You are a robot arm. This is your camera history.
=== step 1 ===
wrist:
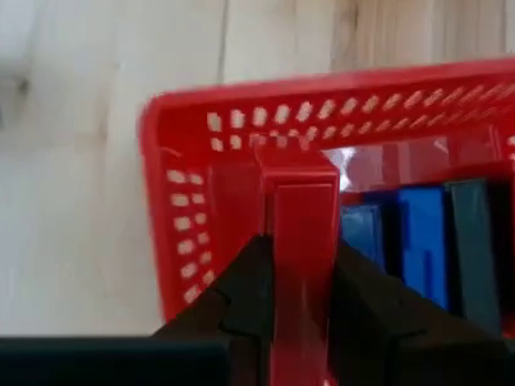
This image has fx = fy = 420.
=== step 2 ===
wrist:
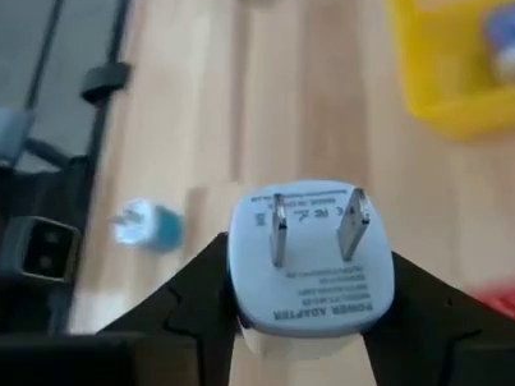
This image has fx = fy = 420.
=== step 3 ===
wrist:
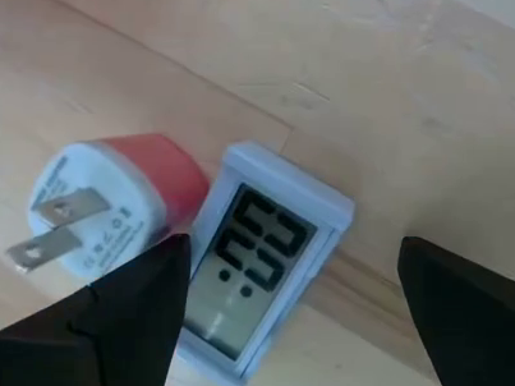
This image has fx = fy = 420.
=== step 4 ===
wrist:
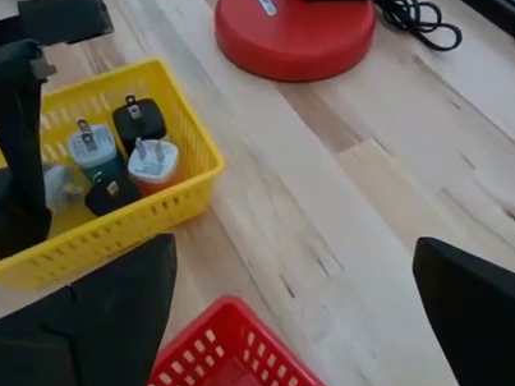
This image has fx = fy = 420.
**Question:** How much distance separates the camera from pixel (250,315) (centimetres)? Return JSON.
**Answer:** {"value_cm": 19.4}

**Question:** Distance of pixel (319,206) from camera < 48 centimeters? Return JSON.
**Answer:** {"value": true}

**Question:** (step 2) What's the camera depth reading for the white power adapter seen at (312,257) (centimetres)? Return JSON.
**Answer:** {"value_cm": 7.3}

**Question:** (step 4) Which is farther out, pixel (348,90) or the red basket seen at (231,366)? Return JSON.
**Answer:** {"value": "pixel (348,90)"}

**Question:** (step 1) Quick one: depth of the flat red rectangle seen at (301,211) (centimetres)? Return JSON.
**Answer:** {"value_cm": 8.3}

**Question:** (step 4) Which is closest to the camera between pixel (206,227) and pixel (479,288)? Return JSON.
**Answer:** {"value": "pixel (479,288)"}

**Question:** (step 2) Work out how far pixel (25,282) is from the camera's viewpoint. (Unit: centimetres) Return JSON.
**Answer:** {"value_cm": 29.5}

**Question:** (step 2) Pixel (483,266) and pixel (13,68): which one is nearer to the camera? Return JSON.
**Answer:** {"value": "pixel (483,266)"}

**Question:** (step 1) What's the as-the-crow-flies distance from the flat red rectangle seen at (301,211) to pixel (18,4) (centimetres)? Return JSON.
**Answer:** {"value_cm": 15.2}

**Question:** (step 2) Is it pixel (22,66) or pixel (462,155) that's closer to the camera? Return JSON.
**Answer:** {"value": "pixel (462,155)"}

